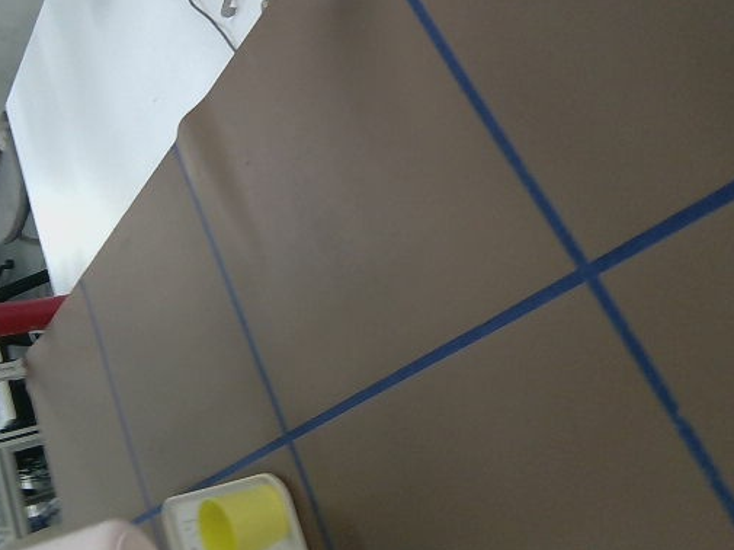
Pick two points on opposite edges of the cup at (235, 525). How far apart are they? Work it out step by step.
Physical size ~ 9.7 cm
Edges: (201, 535), (286, 512)
Apparent size = sqrt((286 - 201)**2 + (535 - 512)**2) = 88 px
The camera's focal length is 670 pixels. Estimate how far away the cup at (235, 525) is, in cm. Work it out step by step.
Depth = focal length * physical size / apparent size = 670 * 9.7 / 88 = 73.9 cm
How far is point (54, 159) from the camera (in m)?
1.510
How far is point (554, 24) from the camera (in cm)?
47.4
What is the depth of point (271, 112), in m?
0.730
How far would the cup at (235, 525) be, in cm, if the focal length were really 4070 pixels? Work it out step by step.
Depth = focal length * physical size / apparent size = 4070 * 9.7 / 88 = 448.6 cm
